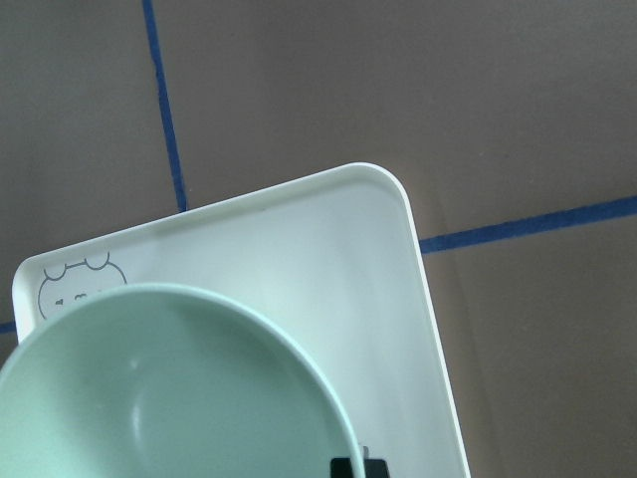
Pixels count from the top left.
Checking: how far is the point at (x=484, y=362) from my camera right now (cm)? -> 28 centimetres
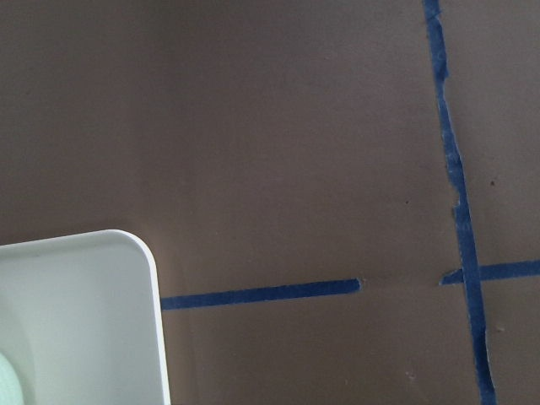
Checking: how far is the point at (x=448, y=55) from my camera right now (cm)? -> 27 centimetres
